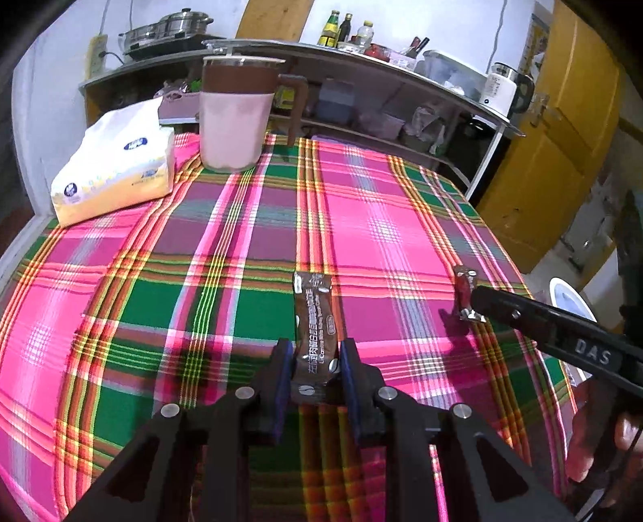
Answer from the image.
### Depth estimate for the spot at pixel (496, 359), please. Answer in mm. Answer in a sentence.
The camera sees the spot at pixel (496, 359) at a depth of 155 mm.

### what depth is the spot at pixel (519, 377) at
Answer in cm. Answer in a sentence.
The distance between the lens and the spot at pixel (519, 377) is 14.5 cm.

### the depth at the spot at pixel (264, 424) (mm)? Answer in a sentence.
The range from the camera to the spot at pixel (264, 424) is 64 mm.

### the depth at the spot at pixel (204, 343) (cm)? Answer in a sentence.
From where the picture was taken, the spot at pixel (204, 343) is about 12.2 cm away.

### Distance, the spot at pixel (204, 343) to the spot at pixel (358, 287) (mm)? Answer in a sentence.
In the real scene, the spot at pixel (204, 343) and the spot at pixel (358, 287) are separated by 111 mm, point to point.

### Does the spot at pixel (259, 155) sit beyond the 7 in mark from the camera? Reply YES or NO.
YES

